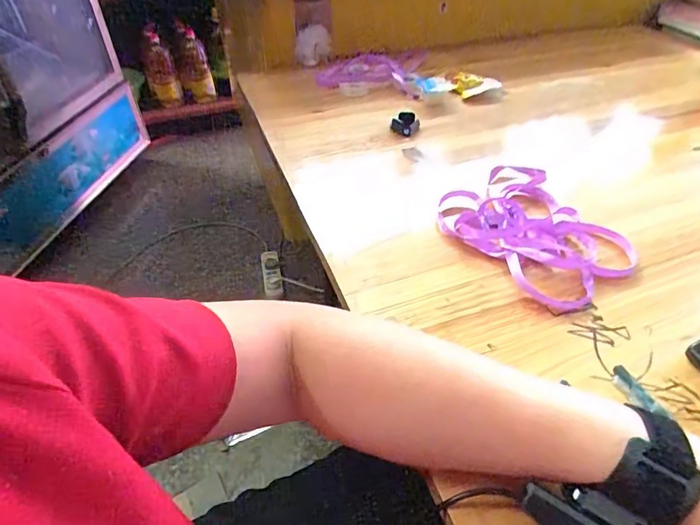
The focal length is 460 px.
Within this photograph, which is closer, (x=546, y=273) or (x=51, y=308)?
(x=51, y=308)

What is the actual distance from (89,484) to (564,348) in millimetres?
327

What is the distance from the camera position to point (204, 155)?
6.651ft

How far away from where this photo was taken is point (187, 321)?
0.256m

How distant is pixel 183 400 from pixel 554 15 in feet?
3.465

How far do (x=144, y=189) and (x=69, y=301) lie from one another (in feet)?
6.157

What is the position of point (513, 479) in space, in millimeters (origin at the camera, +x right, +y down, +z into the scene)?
(95, 127, 270)

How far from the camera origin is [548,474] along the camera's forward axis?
10.00 inches

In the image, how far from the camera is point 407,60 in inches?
32.36

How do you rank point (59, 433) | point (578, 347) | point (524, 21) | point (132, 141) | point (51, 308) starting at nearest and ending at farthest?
point (59, 433) → point (51, 308) → point (578, 347) → point (524, 21) → point (132, 141)

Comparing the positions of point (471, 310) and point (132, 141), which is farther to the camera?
point (132, 141)

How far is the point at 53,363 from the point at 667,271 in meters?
0.479

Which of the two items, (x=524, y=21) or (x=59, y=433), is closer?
(x=59, y=433)

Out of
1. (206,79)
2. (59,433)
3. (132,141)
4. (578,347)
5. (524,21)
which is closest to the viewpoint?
(59,433)

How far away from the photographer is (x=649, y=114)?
0.687 m

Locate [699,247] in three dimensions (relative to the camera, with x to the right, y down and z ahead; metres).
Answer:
(0.342, -0.015, 0.453)

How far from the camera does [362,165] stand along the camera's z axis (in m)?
0.625

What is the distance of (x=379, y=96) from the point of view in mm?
737

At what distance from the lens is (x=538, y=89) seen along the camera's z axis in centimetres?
72.2

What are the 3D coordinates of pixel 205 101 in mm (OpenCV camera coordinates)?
(-706, -786, 2264)

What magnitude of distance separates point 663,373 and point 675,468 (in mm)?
150

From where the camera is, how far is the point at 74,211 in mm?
1743

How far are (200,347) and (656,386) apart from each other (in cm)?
31.9
